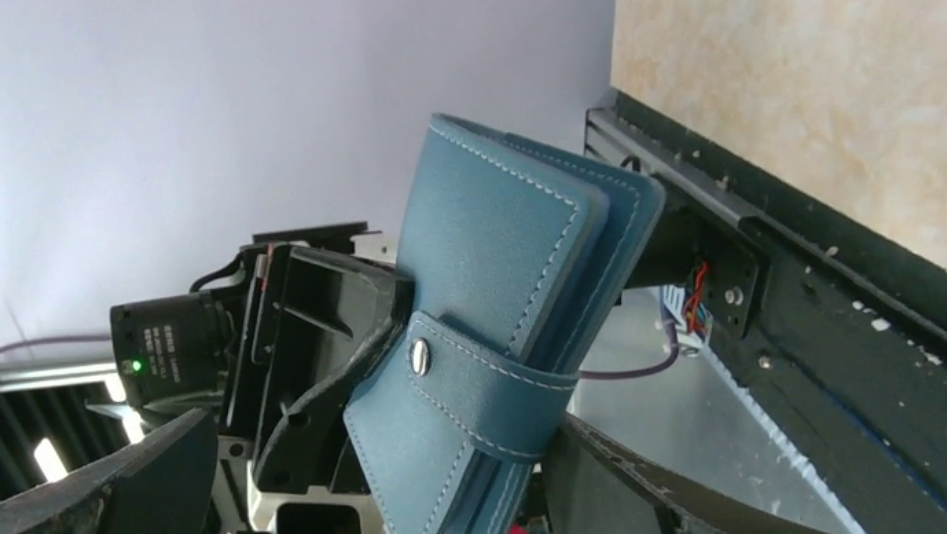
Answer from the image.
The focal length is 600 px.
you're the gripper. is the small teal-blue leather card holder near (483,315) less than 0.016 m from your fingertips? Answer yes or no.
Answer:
No.
